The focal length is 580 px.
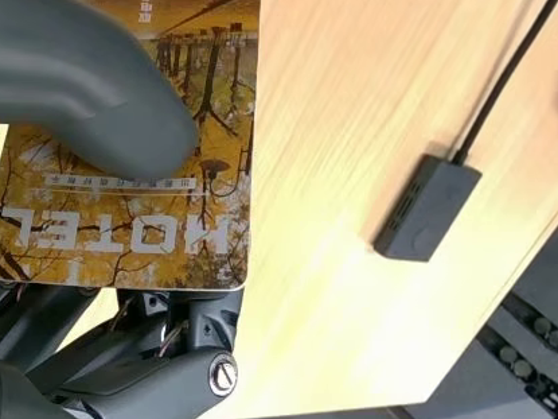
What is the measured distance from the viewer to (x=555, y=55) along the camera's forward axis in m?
0.398

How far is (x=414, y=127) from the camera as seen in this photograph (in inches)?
13.86

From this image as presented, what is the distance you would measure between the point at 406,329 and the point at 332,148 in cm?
21.1

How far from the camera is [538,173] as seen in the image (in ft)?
1.522

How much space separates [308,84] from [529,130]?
205 mm

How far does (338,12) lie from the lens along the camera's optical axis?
278mm

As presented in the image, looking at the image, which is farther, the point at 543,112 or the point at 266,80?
the point at 543,112

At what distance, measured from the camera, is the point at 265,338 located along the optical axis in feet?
1.216

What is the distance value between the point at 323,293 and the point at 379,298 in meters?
0.062

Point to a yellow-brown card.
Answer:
(227,196)

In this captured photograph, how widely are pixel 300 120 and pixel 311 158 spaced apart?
26 millimetres

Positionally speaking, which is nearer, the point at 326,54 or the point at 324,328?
the point at 326,54

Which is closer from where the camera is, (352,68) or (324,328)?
(352,68)

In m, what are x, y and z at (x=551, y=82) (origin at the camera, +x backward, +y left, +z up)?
(-0.412, -0.172, 0.080)

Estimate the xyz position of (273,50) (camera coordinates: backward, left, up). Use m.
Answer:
(-0.266, 0.004, 0.070)

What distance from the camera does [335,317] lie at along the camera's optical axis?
40.4 cm

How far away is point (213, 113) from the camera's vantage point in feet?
0.421

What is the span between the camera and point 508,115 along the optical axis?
0.403 metres
